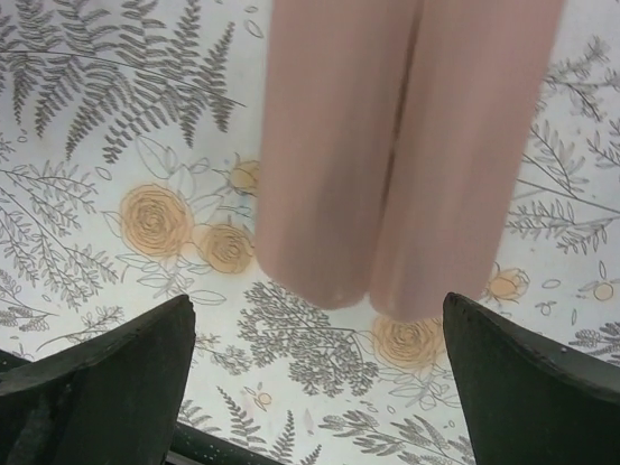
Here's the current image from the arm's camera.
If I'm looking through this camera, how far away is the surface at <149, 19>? 21.1 centimetres.
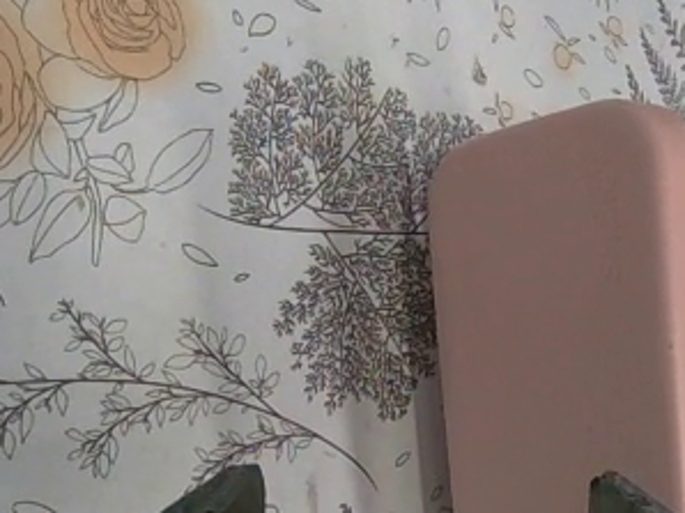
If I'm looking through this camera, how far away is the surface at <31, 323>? 17.6 centimetres.
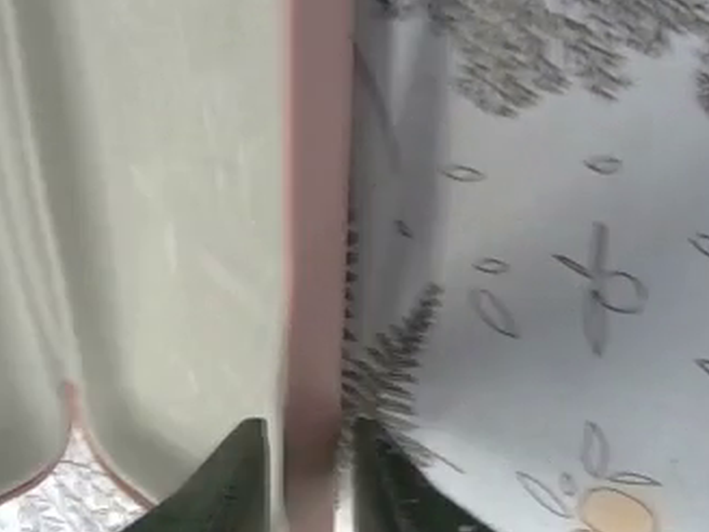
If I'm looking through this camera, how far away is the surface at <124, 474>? 17.7 centimetres.
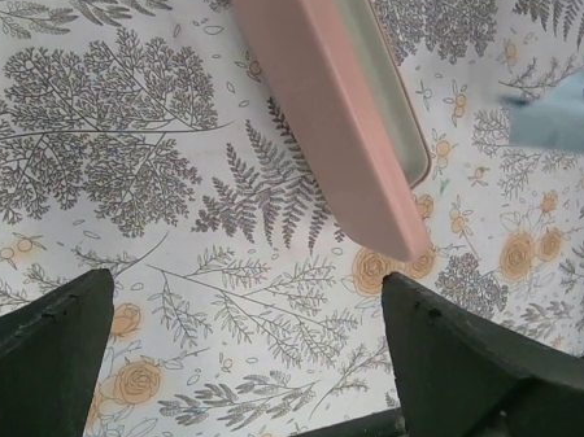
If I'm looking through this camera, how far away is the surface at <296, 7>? 20.9 centimetres.
